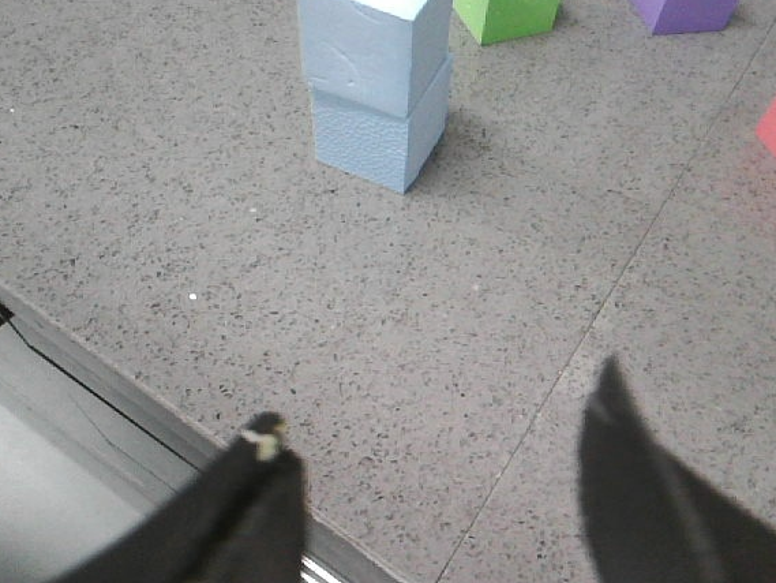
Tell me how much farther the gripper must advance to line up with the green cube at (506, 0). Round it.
16 in
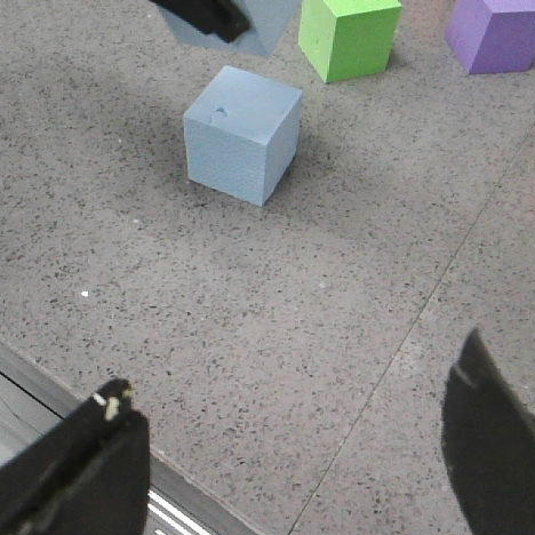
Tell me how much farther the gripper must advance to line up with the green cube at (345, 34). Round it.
15 in
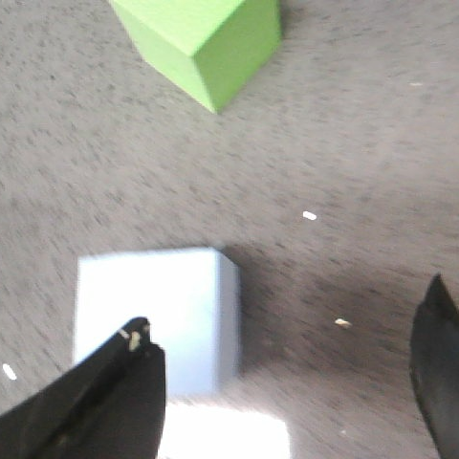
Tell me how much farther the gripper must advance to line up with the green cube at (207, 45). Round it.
6 in
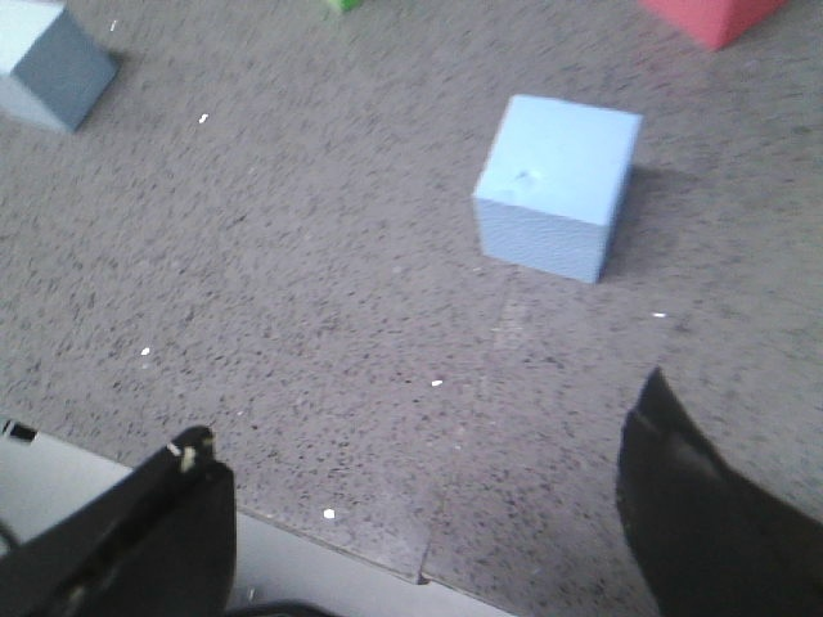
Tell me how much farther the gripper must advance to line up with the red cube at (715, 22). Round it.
11 in
